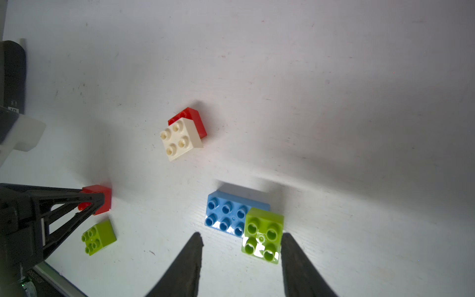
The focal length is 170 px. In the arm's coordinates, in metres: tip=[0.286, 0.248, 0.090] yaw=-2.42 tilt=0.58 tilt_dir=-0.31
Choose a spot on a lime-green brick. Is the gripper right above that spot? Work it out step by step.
Lime-green brick: pixel (264, 223)
Spot straight below the gripper: (257, 212)
Error right in the image ≈ 0.007 m
Error up in the image ≈ -0.006 m
Image right, in the arm's axes = (cos(yaw), sin(yaw)) = (cos(-2.42), sin(-2.42)) = (-0.751, -0.661)
Image up, in the arm's axes = (-sin(yaw), cos(yaw)) = (0.661, -0.751)
Move = error right · image right + error up · image up = 0.007 · (-0.751, -0.661) + (-0.006) · (0.661, -0.751) = (-0.009, 0.000) m
Target = tip + move = (0.286, 0.248) + (-0.009, 0.000) = (0.277, 0.248) m
Distance to move = √((-0.009)² + 0.000²) = 0.009 m
Lined up (within 0.02 m)? 0.009 < 0.02, so yes
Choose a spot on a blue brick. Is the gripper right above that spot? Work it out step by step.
Blue brick: pixel (228, 207)
Spot straight below the gripper: (257, 212)
Error right in the image ≈ -0.030 m
Error up in the image ≈ -0.001 m
Image right, in the arm's axes = (cos(yaw), sin(yaw)) = (cos(-2.42), sin(-2.42)) = (-0.751, -0.661)
Image up, in the arm's axes = (-sin(yaw), cos(yaw)) = (0.661, -0.751)
Move = error right · image right + error up · image up = -0.030 · (-0.751, -0.661) + (-0.001) · (0.661, -0.751) = (0.022, 0.021) m
Target = tip + move = (0.286, 0.248) + (0.022, 0.021) = (0.308, 0.269) m
Distance to move = √(0.022² + 0.021²) = 0.030 m
Lined up (within 0.02 m)? 0.030 ≥ 0.02, so no
